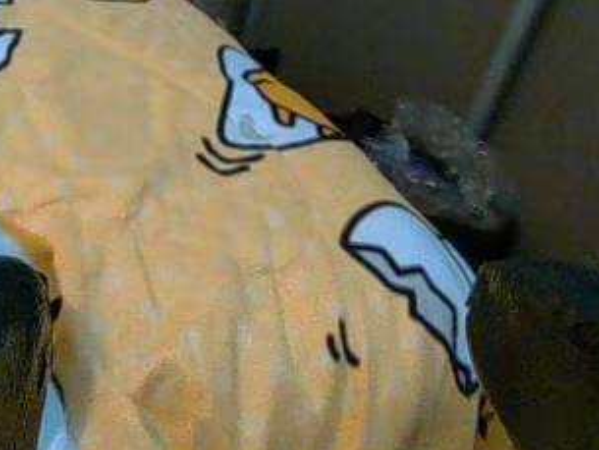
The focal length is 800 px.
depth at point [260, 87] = 56.8 cm
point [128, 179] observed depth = 42.4 cm
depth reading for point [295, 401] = 36.8 cm
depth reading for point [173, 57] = 56.0 cm
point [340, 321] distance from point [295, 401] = 5.3 cm
